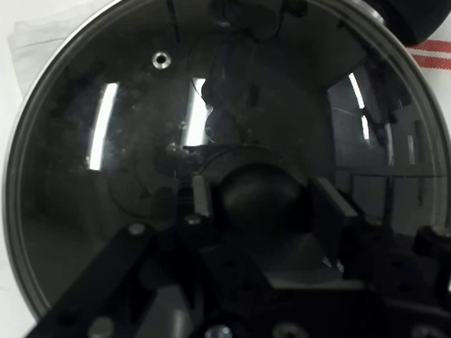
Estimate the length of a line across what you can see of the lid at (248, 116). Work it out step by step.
Real size ~ 24.1 cm
Opposite edges: (7, 168), (422, 79)
Size in the image = sqrt((422 - 7)**2 + (168 - 79)**2) = 424 px
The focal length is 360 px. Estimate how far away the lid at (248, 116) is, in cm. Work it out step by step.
Distance from the camera = focal length * real size / size in the image = 360 * 24.1 / 424 = 20.5 cm
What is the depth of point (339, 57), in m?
0.213
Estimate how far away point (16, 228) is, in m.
0.206
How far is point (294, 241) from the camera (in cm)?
16.1
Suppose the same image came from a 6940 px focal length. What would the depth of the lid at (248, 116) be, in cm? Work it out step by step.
Distance from the camera = focal length * real size / size in the image = 6940 * 24.1 / 424 = 394.5 cm
